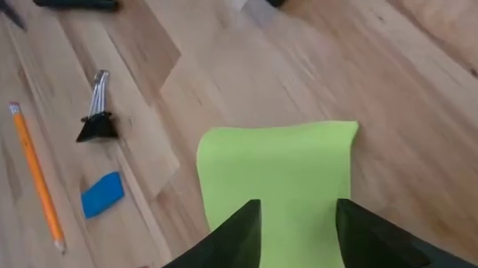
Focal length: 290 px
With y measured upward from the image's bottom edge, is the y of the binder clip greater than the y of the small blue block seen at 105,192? yes
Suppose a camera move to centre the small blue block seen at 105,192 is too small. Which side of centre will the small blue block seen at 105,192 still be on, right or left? left
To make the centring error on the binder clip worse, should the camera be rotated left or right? right
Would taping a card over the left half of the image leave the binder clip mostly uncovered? no
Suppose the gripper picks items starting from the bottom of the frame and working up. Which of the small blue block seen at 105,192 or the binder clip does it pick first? the small blue block
